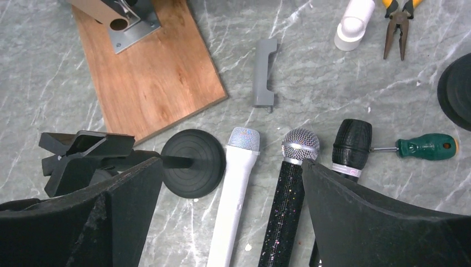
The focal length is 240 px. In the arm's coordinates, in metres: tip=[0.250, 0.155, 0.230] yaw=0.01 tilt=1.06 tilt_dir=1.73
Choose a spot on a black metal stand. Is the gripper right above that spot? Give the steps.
Black metal stand: pixel (94, 154)
Spot straight below the gripper: (275, 169)
Gap right in the picture ≈ -0.097 m
Gap up in the picture ≈ 0.007 m
Picture right, in the arm's axes = (cos(yaw), sin(yaw)) = (cos(0.01), sin(0.01)) = (1.000, 0.010)
Picture up, in the arm's axes = (-sin(yaw), cos(yaw)) = (-0.010, 1.000)
Move = gap right × picture right + gap up × picture up = -0.097 × (1.000, 0.010) + 0.007 × (-0.010, 1.000) = (-0.097, 0.006) m
Goal = tip + move = (0.250, 0.155) + (-0.097, 0.006) = (0.153, 0.161) m
Length of the move = √((-0.097)² + 0.006²) = 0.097 m
Lined up (within 0.02 m)? 0.097 ≥ 0.02, so no
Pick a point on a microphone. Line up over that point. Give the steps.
Microphone: pixel (242, 147)
Spot straight below the gripper: (275, 169)
Gap right in the picture ≈ -0.037 m
Gap up in the picture ≈ 0.028 m
Picture right, in the arm's axes = (cos(yaw), sin(yaw)) = (cos(0.01), sin(0.01)) = (1.000, 0.010)
Picture up, in the arm's axes = (-sin(yaw), cos(yaw)) = (-0.010, 1.000)
Move = gap right × picture right + gap up × picture up = -0.037 × (1.000, 0.010) + 0.028 × (-0.010, 1.000) = (-0.037, 0.028) m
Goal = tip + move = (0.250, 0.155) + (-0.037, 0.028) = (0.213, 0.183) m
Length of the move = √((-0.037)² + 0.028²) = 0.046 m
Lined up already (within 0.02 m)? 0.046 ≥ 0.02, so no
